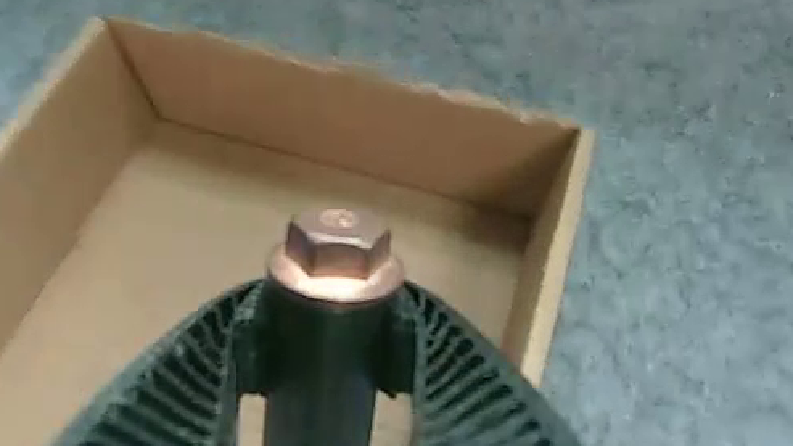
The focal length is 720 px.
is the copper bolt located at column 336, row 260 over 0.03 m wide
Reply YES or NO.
NO.

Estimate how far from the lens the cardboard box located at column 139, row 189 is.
0.245 m.

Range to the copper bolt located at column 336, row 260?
0.108 m.

